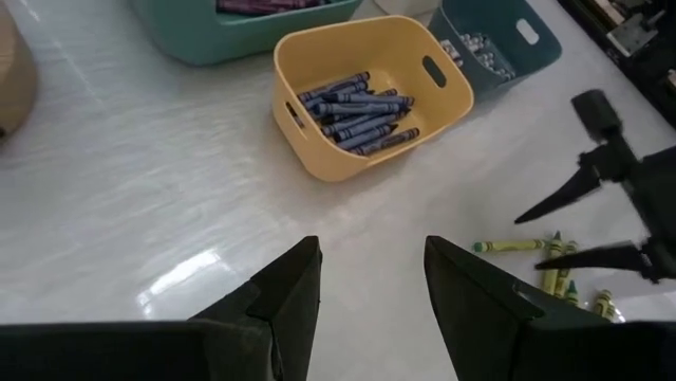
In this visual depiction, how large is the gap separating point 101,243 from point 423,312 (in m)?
0.22

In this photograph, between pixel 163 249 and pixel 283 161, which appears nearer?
pixel 163 249

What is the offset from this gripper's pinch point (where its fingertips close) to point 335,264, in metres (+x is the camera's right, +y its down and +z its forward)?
(-0.014, 0.032, 0.143)

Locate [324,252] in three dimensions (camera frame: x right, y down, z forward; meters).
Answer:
(-0.012, 0.043, 0.253)

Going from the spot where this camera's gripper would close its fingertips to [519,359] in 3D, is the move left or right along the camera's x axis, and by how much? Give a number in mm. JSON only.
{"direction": "right", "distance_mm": 21}

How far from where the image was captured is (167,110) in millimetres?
249

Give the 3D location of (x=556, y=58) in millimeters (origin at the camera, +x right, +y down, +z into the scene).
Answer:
(242, -151, 380)

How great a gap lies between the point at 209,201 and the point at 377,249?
13.0cm

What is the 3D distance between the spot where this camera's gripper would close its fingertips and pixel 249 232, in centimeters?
14.7

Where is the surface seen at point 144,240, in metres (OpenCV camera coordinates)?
(-0.121, 0.029, 0.209)

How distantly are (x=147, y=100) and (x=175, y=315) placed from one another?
15.3 cm

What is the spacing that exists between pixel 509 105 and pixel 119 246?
42.4cm

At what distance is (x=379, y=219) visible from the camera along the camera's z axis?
28.2 cm

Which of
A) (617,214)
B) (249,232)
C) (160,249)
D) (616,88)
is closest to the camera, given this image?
(160,249)

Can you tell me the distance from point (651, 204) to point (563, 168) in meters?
0.18

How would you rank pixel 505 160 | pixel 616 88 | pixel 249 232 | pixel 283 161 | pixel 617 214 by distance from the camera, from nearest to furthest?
1. pixel 249 232
2. pixel 283 161
3. pixel 505 160
4. pixel 617 214
5. pixel 616 88

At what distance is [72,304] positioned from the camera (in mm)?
183

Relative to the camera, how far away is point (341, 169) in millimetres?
246

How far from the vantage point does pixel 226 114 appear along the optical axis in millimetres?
266

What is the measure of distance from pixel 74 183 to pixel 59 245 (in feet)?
0.12

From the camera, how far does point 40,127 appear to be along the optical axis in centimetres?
21.0

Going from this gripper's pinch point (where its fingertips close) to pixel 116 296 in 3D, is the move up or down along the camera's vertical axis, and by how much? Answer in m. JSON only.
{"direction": "down", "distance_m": 0.039}

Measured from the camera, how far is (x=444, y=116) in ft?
1.01

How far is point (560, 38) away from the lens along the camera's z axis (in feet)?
1.78

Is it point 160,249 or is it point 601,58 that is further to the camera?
point 601,58

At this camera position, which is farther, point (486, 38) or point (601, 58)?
point (601, 58)

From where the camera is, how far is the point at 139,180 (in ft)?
0.73
